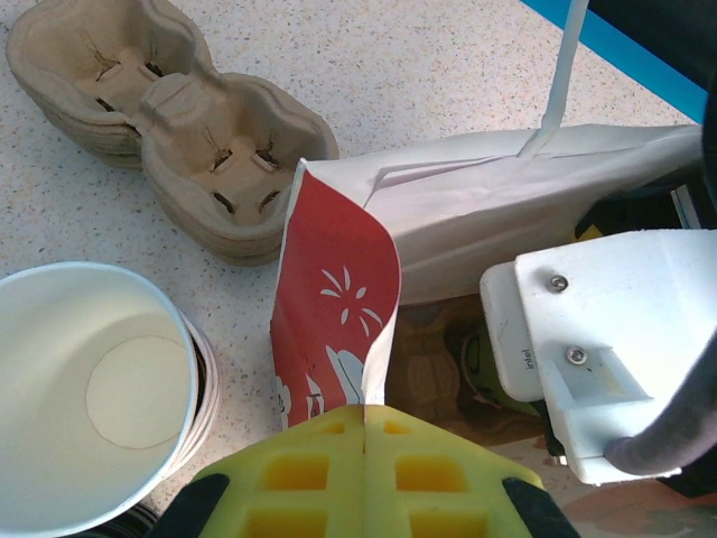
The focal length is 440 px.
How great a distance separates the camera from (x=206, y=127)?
0.283 metres

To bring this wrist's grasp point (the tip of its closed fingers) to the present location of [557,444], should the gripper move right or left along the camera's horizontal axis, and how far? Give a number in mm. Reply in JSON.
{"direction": "right", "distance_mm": 53}

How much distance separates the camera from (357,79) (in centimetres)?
41.1

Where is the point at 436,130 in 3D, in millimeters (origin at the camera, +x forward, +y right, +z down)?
(413, 74, -131)

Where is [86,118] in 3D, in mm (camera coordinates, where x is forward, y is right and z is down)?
(257, -162, -89)

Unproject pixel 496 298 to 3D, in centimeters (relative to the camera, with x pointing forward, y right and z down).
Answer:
(13.0, 4.1, 0.9)

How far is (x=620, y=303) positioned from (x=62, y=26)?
0.349 metres

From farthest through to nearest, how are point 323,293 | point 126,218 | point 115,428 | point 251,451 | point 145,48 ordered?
point 126,218
point 145,48
point 115,428
point 323,293
point 251,451

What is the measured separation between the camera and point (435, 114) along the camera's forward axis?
0.417m

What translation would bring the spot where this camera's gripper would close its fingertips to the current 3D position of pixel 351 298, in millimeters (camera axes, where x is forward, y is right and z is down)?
(1, -3, -28)

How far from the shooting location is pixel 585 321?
0.118 meters

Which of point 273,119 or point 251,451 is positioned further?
point 273,119

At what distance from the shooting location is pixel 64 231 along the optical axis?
0.322m

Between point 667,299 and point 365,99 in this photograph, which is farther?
point 365,99

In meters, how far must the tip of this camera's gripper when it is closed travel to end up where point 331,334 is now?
0.024

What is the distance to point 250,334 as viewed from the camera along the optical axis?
329 millimetres

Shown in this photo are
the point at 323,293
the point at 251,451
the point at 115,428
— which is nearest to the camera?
the point at 251,451

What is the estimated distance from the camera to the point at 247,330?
0.330m

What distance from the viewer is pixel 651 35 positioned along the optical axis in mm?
498

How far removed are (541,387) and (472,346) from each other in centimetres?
18.8

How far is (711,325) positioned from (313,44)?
39.9 centimetres

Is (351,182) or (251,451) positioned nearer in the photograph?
(251,451)

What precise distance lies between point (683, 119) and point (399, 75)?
335 millimetres

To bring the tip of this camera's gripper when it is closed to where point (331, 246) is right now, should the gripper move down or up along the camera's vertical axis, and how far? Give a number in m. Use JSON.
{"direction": "up", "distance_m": 0.039}

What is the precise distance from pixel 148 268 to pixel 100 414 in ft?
0.406

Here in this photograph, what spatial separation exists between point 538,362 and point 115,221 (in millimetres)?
323

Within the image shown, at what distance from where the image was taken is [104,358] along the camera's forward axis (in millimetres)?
239
